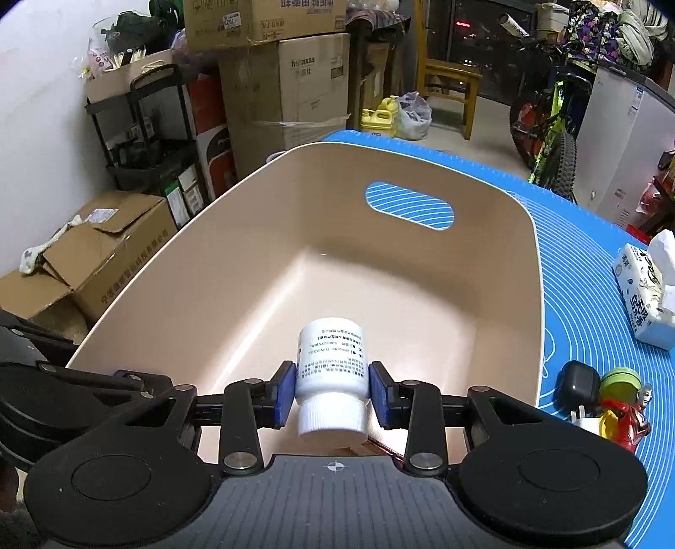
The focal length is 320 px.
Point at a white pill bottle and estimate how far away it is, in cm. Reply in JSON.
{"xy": [331, 382], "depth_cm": 12.3}
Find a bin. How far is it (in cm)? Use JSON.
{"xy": [294, 246], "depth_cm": 30.5}
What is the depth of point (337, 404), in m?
0.120
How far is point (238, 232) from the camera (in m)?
0.223
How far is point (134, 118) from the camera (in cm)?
86.1
